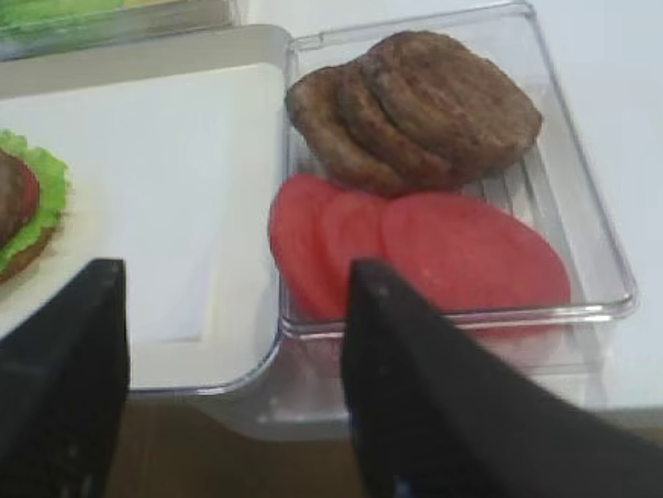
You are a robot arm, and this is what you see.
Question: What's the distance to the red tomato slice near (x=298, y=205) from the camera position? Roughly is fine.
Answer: 327 mm

